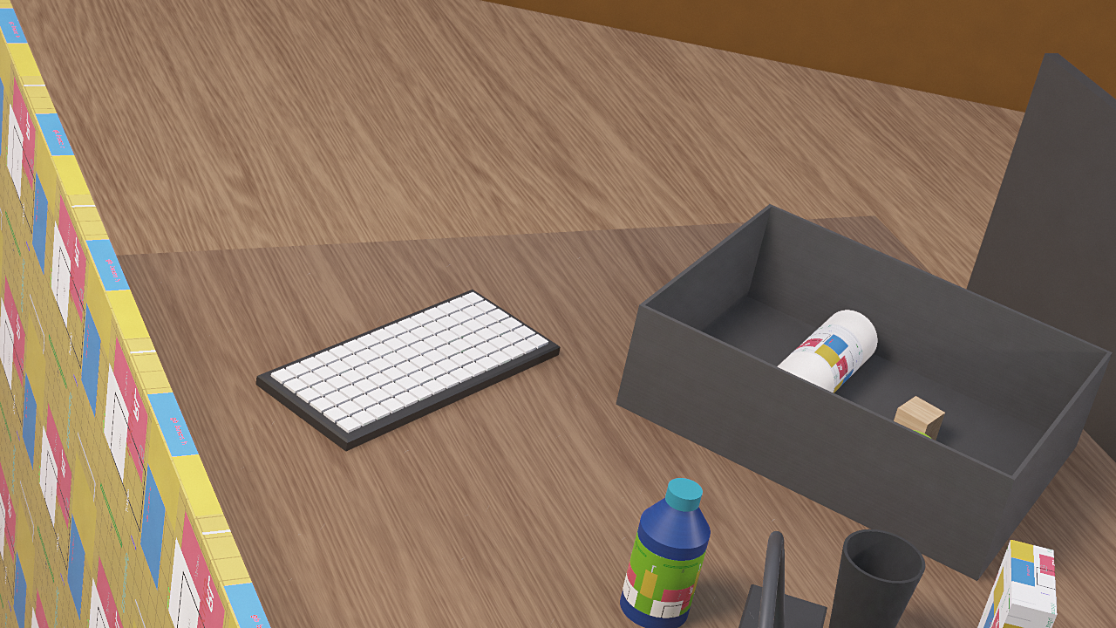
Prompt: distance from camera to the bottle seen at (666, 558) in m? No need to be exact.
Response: Roughly 1.7 meters

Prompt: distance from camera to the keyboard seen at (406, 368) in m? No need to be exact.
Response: Roughly 2.0 meters

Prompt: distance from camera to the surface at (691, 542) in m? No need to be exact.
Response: Roughly 1.7 meters

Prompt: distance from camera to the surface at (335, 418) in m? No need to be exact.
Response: Roughly 1.9 meters

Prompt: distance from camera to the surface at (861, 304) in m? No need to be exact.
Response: Roughly 2.2 meters

